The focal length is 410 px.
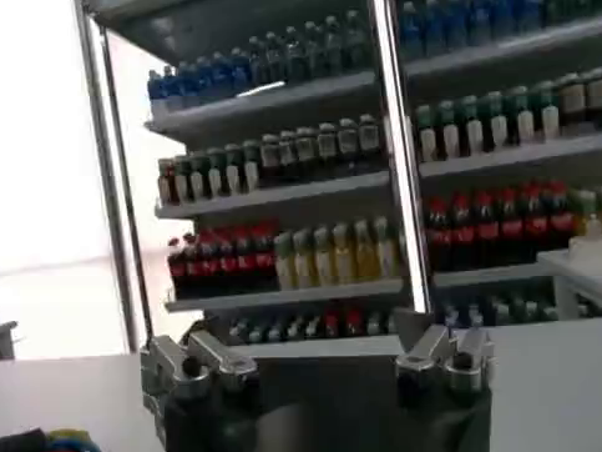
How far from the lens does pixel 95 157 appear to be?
93.20 inches

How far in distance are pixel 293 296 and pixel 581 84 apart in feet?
3.662

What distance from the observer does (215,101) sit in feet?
5.231

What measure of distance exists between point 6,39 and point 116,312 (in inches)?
69.06

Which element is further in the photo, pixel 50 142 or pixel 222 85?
pixel 50 142

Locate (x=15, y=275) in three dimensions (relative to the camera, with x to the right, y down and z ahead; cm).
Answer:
(-180.5, 31.1, 259.4)

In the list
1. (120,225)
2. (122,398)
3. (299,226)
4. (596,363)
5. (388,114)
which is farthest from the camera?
(120,225)

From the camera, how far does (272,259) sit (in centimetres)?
148.5

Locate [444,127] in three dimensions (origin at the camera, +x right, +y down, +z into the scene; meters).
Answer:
(0.469, -0.319, 1.351)

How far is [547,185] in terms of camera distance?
1.316 metres

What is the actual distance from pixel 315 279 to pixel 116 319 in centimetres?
153.0

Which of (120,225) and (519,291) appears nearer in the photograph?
(519,291)

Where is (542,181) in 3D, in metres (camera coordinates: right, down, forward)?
(0.844, -0.154, 1.430)

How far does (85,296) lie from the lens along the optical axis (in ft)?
8.059

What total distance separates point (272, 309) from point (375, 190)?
0.643 m

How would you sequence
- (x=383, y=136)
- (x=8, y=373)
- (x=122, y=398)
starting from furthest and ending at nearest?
(x=383, y=136) > (x=8, y=373) > (x=122, y=398)

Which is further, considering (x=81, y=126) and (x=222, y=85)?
(x=81, y=126)

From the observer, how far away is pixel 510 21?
1.322 meters

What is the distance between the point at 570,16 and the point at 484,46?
280 millimetres

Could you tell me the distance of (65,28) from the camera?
2.356 m

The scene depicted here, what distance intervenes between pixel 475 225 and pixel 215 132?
1.065 meters

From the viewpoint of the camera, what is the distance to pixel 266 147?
4.924 feet

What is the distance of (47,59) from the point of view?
240.3cm
